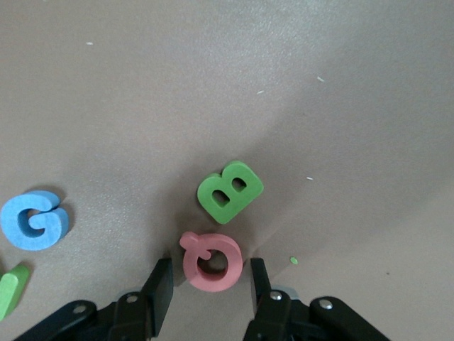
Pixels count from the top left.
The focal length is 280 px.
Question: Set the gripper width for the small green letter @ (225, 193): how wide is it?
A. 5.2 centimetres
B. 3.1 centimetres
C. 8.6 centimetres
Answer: B. 3.1 centimetres

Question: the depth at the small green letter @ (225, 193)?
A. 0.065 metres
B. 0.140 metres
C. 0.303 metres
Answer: B. 0.140 metres

